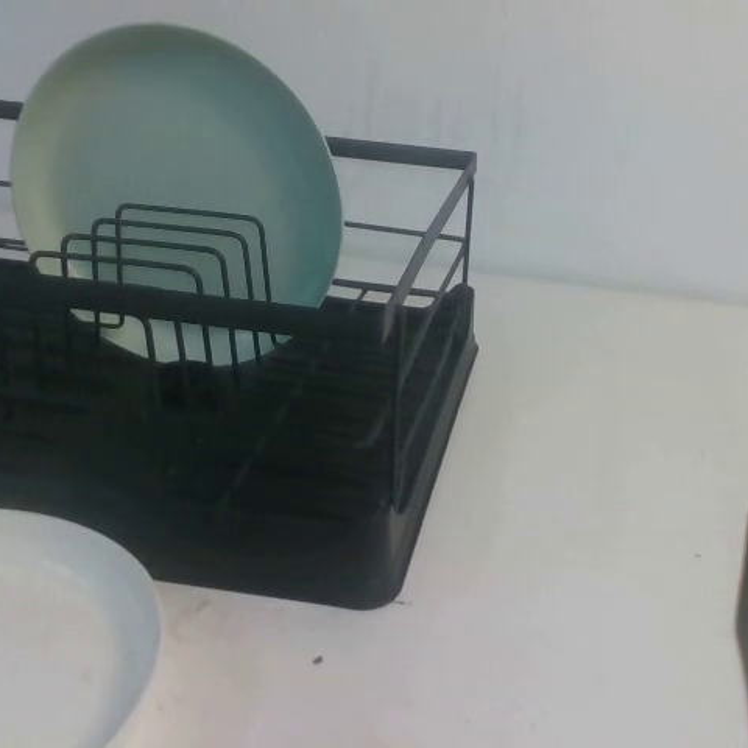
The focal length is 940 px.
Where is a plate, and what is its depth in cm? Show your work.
Pixel: (155, 112)
Edges: (20, 118), (338, 194)
Apparent size = √((338 − 20)² + (194 − 118)²) = 327 px
True size ≈ 16.5 cm
Depth = focal length × true size / apparent size = 940 × 16.5 / 327 = 47.4 cm
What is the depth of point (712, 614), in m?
0.404
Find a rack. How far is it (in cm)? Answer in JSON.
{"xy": [271, 474], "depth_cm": 40.8}
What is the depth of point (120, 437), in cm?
43.0
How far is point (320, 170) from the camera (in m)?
0.483
